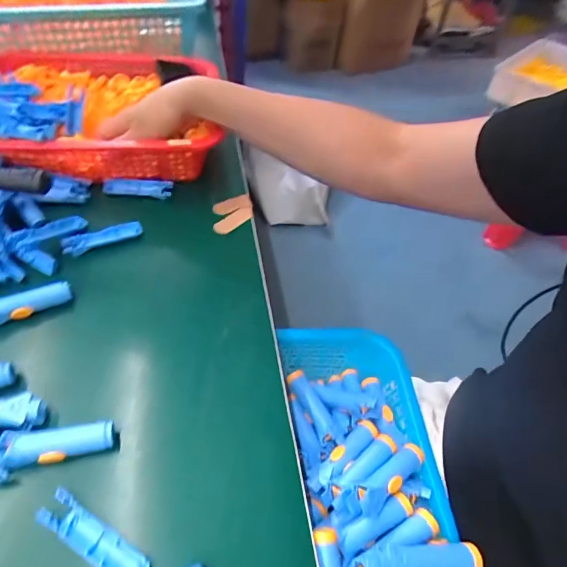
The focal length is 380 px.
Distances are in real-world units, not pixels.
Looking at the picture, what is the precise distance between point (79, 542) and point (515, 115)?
1.329 feet

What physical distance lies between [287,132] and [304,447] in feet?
1.008

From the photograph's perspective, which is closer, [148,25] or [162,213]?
[162,213]

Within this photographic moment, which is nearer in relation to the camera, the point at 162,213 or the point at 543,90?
the point at 162,213

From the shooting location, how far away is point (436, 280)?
135.8cm

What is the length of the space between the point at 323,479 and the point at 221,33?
1431mm

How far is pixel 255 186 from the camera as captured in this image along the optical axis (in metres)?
1.377

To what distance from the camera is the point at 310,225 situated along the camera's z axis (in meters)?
1.572

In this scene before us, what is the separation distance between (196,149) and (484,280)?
3.965 feet

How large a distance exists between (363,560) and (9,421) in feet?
0.886

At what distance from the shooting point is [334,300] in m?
1.385

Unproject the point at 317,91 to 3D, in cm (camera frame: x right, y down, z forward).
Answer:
(20.0, -116.4, 241.5)

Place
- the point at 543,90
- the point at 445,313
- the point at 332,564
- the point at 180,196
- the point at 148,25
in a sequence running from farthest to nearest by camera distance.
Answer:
the point at 543,90
the point at 445,313
the point at 148,25
the point at 180,196
the point at 332,564

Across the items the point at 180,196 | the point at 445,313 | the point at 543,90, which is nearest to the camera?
the point at 180,196

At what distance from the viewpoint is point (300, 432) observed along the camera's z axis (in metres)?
0.356

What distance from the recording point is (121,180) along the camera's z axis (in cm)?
43.2

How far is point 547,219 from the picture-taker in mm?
281

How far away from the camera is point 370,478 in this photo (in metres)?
0.303

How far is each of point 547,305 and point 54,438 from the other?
0.686m

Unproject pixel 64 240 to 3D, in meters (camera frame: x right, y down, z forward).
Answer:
(-0.220, -0.043, 0.374)

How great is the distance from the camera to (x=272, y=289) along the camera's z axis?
4.232ft

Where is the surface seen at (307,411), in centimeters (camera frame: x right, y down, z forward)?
(2.3, 12.7, 37.2)

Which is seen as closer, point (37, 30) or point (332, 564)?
point (332, 564)
